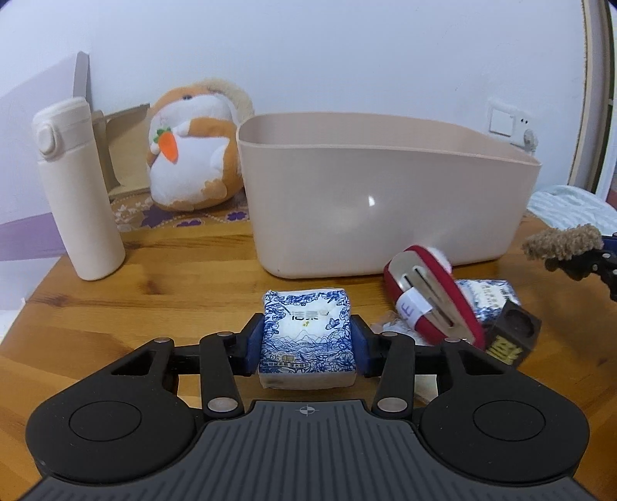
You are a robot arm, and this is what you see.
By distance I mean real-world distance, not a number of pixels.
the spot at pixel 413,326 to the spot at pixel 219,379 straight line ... 14 centimeters
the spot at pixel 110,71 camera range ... 35 centimeters
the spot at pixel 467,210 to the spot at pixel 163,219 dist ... 35 centimeters
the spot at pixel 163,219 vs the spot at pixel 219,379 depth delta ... 28 centimeters
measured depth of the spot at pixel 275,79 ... 42 centimeters
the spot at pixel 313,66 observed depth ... 41 centimeters
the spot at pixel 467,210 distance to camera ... 21 centimeters
